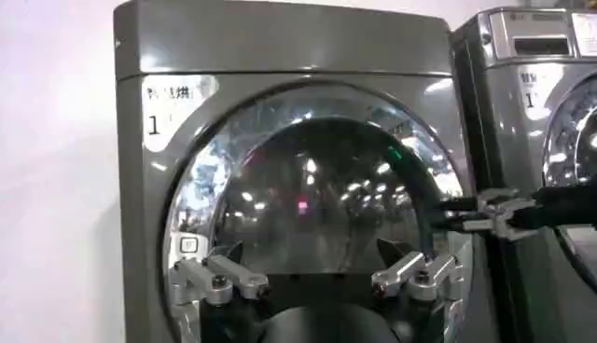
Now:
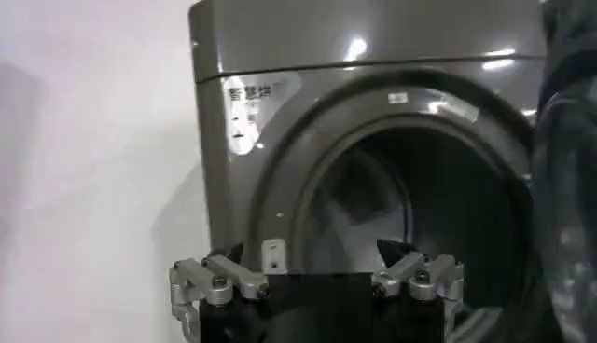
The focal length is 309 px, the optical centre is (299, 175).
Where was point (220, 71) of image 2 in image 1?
[141, 70]
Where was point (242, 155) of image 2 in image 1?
[157, 152]
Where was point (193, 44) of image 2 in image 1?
[116, 42]
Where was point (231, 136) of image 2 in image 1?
[148, 134]
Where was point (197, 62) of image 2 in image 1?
[118, 61]
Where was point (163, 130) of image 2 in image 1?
[109, 129]
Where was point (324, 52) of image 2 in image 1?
[242, 59]
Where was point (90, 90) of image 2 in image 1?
[29, 85]
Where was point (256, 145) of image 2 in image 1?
[170, 144]
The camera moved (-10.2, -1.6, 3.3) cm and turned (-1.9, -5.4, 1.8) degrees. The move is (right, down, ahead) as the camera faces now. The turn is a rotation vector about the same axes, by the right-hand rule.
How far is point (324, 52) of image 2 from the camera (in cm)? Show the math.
Same point in image 1: (242, 59)
Lens distortion: small
Without the rotation = (242, 59) rotated by (1.9, 5.4, -1.8) degrees = (267, 50)
Disparity in x = 267 - 324 = -57 px
Pixels from centre = 267 - 299 = -32 px
Depth = (focal length × move right - pixels from centre × move ahead) / disparity = (309 × (-10.2) - (-32) × 3.3) / (-57) = (-3151.8 - (-105.6)) / (-57) = -3046.2 / (-57) = 53.4 cm
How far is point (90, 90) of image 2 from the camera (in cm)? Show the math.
Same point in image 1: (29, 85)
Lens distortion: small
Without the rotation = (29, 85) rotated by (1.9, 5.4, -1.8) degrees = (72, 88)
Disparity in x = 72 - 90 = -18 px
Pixels from centre = 72 - 299 = -227 px
Depth = (focal length × move right - pixels from centre × move ahead) / disparity = (309 × (-10.2) - (-227) × 3.3) / (-18) = (-3151.8 - (-749.1)) / (-18) = -2402.7 / (-18) = 133.5 cm
